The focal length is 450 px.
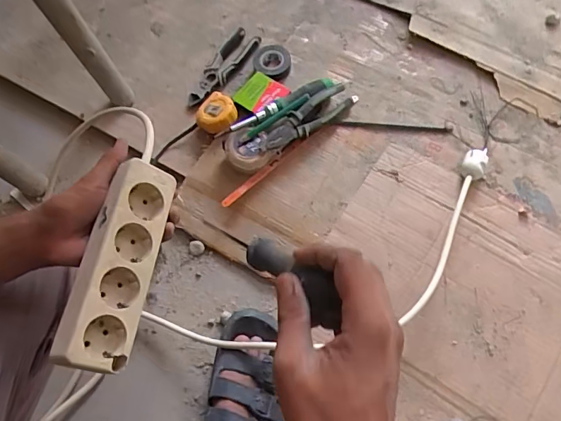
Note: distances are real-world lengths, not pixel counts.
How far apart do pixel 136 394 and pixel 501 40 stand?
0.847 metres

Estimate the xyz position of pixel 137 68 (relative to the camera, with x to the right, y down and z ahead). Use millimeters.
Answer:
(-273, -270, 857)

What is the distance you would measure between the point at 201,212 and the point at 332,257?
468 millimetres

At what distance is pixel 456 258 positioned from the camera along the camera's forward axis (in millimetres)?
669

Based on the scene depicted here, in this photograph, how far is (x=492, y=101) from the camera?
0.778 metres

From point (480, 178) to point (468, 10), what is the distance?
0.346 m

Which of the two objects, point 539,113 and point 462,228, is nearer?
point 462,228

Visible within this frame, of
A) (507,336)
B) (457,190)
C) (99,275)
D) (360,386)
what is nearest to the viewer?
(360,386)

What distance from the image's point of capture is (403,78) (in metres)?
0.801

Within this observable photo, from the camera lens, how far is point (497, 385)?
0.612 metres

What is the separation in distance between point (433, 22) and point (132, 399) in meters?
0.824

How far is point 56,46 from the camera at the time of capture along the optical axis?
0.835 m

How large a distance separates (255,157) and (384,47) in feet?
1.116

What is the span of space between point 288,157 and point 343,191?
0.105 meters

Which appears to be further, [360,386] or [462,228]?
[462,228]

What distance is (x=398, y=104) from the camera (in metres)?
0.790

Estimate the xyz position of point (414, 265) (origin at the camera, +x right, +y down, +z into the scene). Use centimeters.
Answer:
(20.0, 8.2, 66.9)

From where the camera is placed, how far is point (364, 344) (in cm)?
25.1

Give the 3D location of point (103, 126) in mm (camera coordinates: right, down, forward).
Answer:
(-306, -145, 777)

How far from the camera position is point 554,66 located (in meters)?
0.794

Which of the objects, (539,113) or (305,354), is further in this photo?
(539,113)

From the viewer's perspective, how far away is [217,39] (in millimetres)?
838

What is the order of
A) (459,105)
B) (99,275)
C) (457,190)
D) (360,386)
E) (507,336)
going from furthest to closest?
(459,105) > (457,190) > (507,336) > (99,275) > (360,386)
